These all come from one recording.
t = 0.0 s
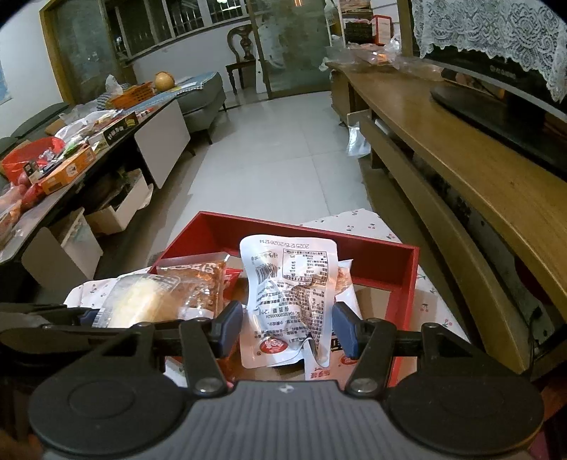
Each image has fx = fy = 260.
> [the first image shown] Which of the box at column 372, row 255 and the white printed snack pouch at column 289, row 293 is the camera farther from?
I'd go with the box.
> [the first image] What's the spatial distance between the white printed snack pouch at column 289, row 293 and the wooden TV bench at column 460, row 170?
My estimate is 260 mm.
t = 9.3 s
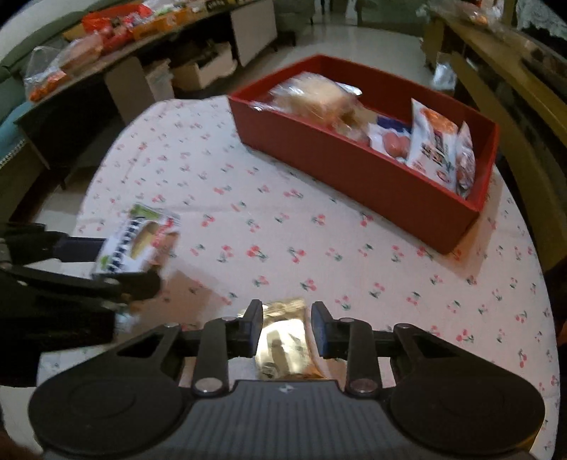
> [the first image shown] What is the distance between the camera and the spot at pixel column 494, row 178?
It's about 231 mm away.
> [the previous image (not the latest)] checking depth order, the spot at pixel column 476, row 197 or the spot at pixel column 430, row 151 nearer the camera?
The spot at pixel column 476, row 197, it seems.
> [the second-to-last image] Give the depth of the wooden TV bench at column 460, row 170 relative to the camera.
About 253 mm from the camera.
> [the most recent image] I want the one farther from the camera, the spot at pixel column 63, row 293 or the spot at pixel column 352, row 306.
The spot at pixel column 352, row 306 is the more distant one.
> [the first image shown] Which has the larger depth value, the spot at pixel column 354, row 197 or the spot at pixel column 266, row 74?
Farther: the spot at pixel column 266, row 74
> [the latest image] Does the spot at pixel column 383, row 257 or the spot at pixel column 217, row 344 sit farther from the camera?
That would be the spot at pixel column 383, row 257.
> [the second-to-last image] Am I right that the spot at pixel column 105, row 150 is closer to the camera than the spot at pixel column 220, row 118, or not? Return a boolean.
True
